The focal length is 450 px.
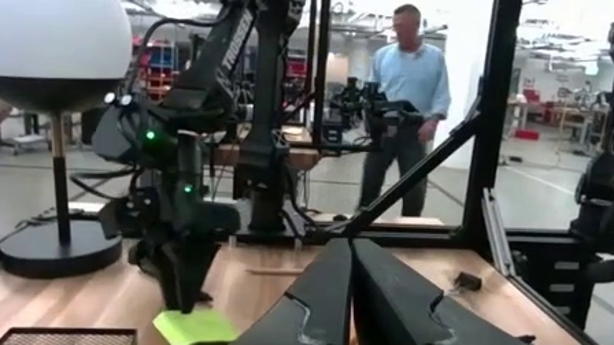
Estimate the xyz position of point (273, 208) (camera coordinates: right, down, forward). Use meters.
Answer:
(-0.057, 0.062, 0.757)

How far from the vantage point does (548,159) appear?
4739 mm

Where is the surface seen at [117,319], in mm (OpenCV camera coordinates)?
(-210, 164, 491)

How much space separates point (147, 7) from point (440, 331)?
5.310 metres

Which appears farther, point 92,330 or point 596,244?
point 596,244

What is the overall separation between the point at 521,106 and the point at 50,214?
16.449ft

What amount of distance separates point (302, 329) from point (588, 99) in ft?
18.181

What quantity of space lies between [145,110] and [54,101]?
0.172 meters

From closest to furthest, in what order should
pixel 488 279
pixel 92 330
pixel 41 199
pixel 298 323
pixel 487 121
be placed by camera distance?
pixel 298 323
pixel 92 330
pixel 488 279
pixel 487 121
pixel 41 199

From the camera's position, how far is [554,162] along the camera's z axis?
473.8cm

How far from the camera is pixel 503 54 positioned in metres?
0.704

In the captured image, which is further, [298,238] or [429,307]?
[298,238]

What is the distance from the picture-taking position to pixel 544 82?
476.4 cm

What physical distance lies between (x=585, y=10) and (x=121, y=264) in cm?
528.8

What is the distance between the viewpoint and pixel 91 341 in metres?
0.378

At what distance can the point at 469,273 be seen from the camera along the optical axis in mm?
673

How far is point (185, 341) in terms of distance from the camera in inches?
17.85

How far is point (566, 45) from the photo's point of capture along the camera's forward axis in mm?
4640

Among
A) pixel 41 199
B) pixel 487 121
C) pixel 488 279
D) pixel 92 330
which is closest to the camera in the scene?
pixel 92 330

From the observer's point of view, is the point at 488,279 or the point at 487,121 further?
the point at 487,121

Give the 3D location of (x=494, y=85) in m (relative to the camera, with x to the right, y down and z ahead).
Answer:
(0.304, -0.141, 0.714)

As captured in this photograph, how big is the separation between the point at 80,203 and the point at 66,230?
23.5 cm

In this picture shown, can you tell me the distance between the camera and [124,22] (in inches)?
23.84
